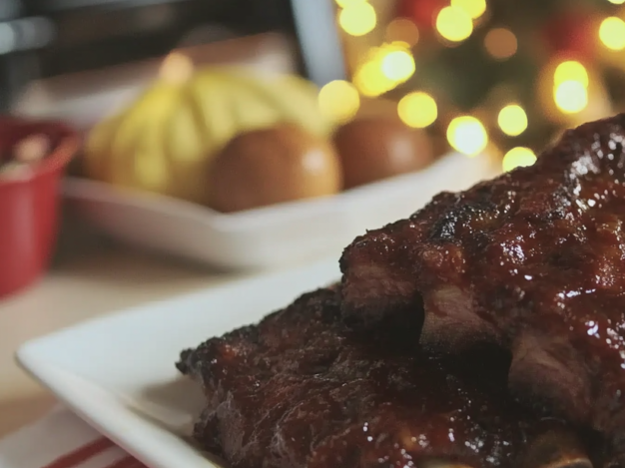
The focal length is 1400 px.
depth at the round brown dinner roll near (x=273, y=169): 79.2 centimetres
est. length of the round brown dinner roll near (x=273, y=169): 7.4 centimetres
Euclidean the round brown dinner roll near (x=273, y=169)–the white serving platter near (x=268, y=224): 4.2 centimetres
